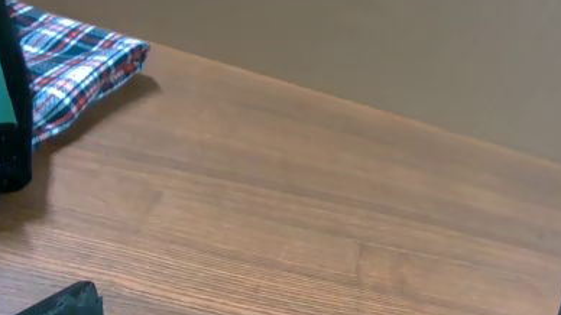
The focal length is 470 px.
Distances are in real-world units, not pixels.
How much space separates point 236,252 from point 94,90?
0.198 metres

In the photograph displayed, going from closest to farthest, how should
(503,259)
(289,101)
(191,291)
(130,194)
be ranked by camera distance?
(191,291), (130,194), (503,259), (289,101)

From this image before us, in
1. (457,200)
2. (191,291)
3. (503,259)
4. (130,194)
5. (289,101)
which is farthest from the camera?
(289,101)

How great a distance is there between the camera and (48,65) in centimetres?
42.7

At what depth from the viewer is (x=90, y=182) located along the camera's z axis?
369mm

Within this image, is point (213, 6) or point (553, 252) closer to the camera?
point (553, 252)

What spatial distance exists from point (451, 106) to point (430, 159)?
0.374 ft

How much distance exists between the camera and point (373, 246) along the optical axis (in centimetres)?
38.9

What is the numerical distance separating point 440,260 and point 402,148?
186 millimetres

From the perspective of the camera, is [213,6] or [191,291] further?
[213,6]

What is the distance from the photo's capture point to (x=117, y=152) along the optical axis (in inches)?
15.98

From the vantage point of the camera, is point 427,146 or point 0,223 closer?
point 0,223

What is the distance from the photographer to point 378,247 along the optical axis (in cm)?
38.8

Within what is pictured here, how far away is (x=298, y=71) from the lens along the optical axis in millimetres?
613

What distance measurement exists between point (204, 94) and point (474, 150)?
35.3 cm

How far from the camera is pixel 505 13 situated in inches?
21.22

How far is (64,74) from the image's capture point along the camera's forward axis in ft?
1.360

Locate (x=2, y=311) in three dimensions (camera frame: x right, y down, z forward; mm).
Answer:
(-147, 82, 269)

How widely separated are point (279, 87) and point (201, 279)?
13.05 inches

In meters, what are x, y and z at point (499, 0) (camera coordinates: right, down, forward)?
(0.264, -0.189, 0.531)

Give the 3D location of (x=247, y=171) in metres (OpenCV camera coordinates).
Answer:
(-0.028, 0.012, 0.432)

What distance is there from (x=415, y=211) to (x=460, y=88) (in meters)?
0.236

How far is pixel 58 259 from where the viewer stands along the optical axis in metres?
0.305
